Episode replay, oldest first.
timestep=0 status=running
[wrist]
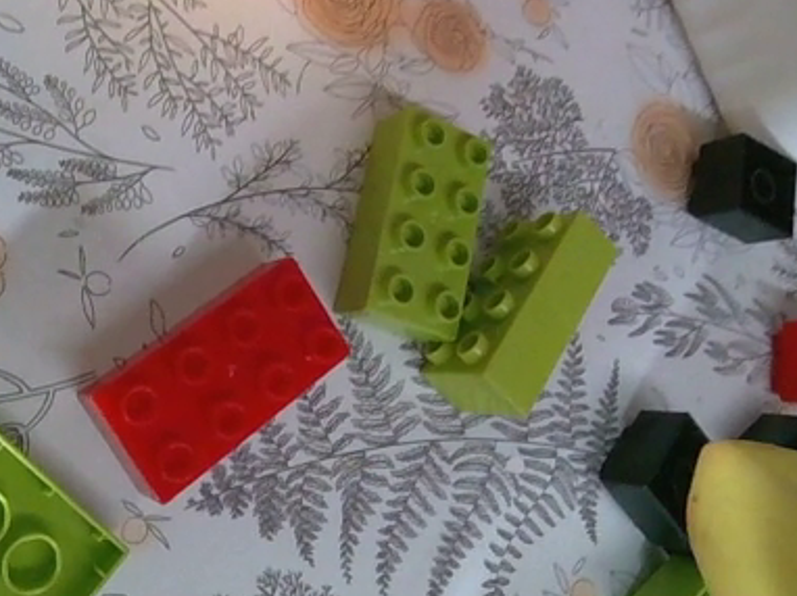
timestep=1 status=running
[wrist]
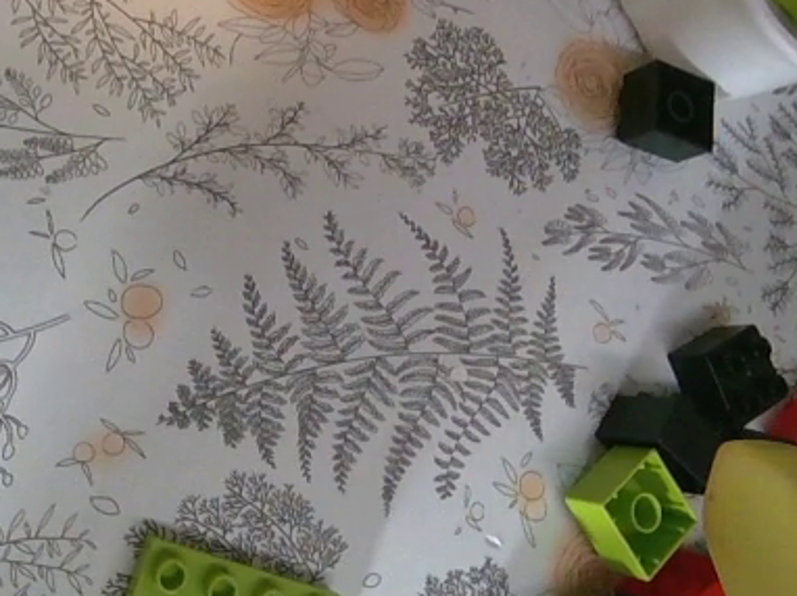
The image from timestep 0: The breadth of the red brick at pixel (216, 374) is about 3.2 centimetres.
